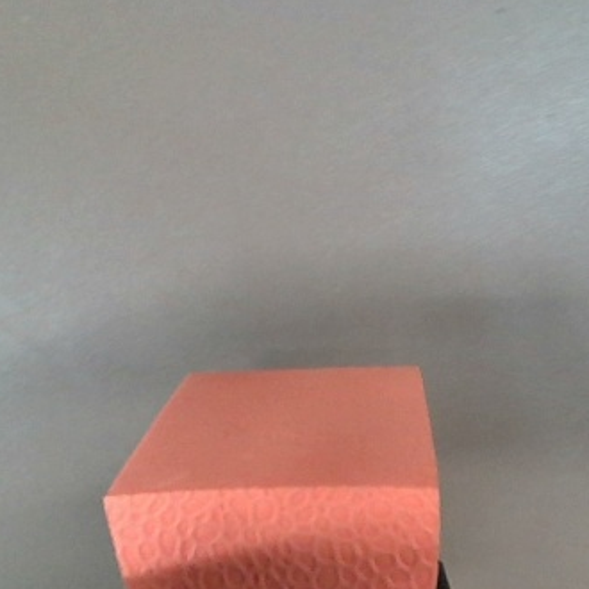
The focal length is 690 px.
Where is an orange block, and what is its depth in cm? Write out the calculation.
Location: (272, 506)
Edge pixels: (119, 561), (438, 557)
Apparent span = √((438 − 119)² + (561 − 557)²) = 319 px
True span ≈ 5.6 cm
Distance = focal length × true span / apparent span = 690 × 5.6 / 319 = 12.1 cm
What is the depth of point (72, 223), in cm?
26.8
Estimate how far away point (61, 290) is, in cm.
27.4
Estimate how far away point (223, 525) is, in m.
0.118
